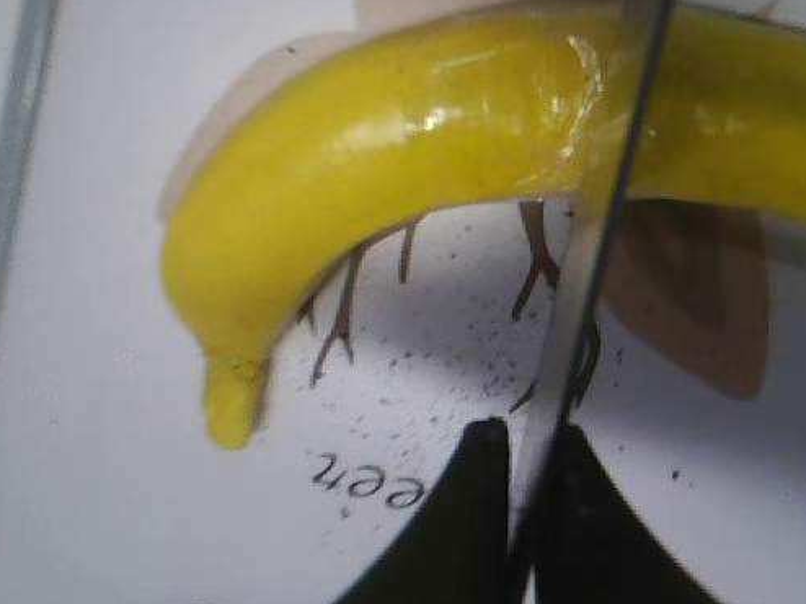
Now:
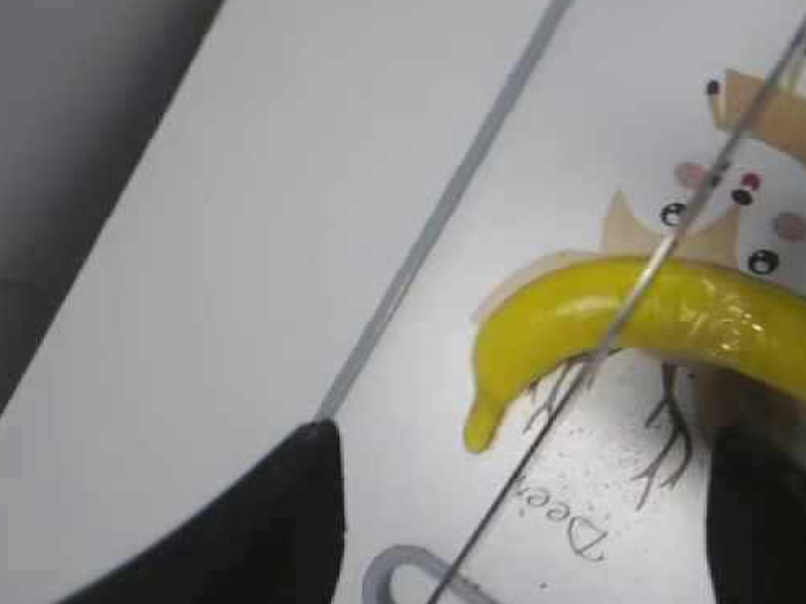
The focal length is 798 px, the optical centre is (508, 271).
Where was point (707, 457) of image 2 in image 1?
[623, 346]
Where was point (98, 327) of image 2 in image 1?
out of view
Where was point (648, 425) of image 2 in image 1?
[518, 315]
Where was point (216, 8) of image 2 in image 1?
out of view
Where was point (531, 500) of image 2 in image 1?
[355, 488]
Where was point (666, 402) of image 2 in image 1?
[539, 268]
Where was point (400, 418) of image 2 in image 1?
[86, 419]
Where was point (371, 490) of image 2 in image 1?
[80, 545]
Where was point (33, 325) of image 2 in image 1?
out of view
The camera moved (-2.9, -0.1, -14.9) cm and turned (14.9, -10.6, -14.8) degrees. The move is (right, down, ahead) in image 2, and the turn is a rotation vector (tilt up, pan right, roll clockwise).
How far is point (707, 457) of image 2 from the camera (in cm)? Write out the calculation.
Same point in image 1: (623, 346)
Lens distortion: small
Without the rotation = (623, 346) rotated by (-14.9, 10.6, 14.8) degrees = (737, 624)
Shift in y = 624 - 457 = 167 px
Pixels from centre = 624 - 271 = 353 px
Depth = (focal length × move down - pixels from centre × move ahead) / shift = (798 × (-0.1) - 353 × (-14.9)) / 167 = (-79.8 - (-5259.7)) / 167 = 5179.9 / 167 = 31.0 cm
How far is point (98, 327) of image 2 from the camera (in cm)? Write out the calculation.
Same point in image 1: out of view, so can't triangulate
Estimated depth ≈ 38.2 cm
